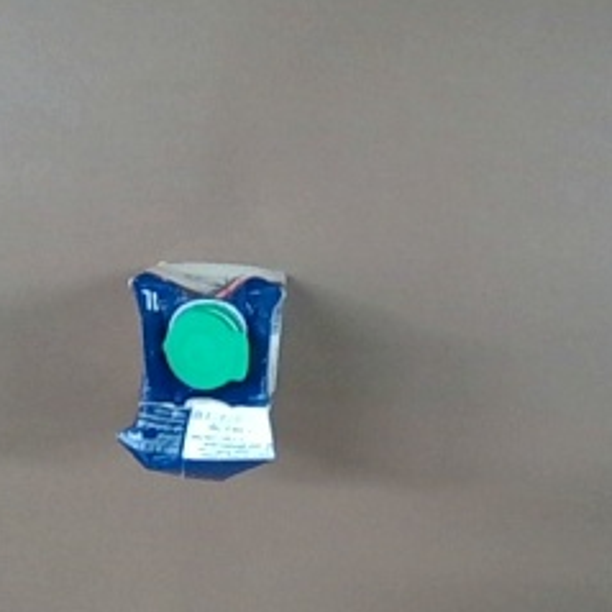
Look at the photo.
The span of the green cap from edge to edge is 3.3 cm.
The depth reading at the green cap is 37.8 cm.
